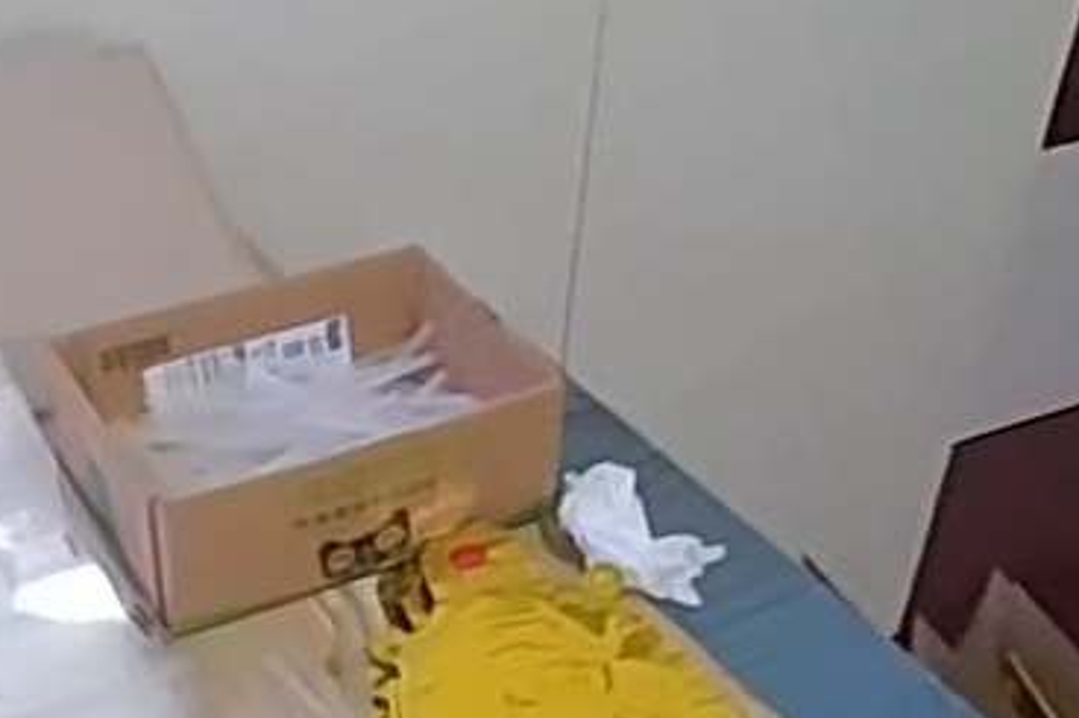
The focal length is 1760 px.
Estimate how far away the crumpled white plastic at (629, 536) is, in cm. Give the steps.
Edge pixels: (562, 484), (701, 601)
Real size ~ 7.6 cm
Size in pixels = sqrt((701 - 562)**2 + (601 - 484)**2) = 182 px
Depth = focal length * real size / size in pixels = 1760 * 7.6 / 182 = 73.5 cm
